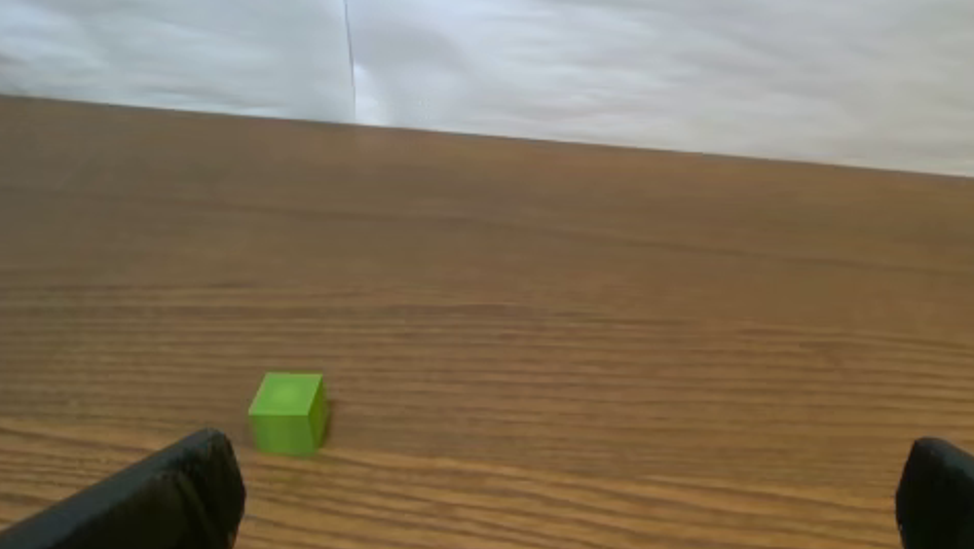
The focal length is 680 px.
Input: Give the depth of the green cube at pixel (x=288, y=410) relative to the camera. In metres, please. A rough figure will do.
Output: 0.30 m.
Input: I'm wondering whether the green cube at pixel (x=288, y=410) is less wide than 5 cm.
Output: Yep.
